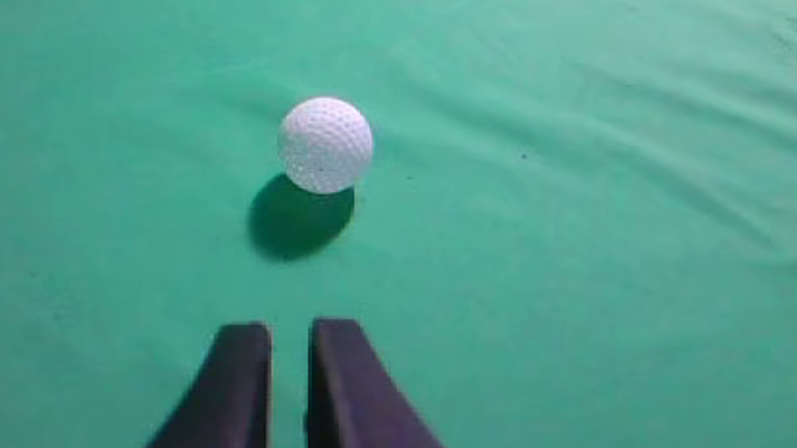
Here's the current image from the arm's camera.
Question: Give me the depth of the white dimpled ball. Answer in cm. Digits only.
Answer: 36.7

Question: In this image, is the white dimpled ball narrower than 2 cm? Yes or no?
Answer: No.

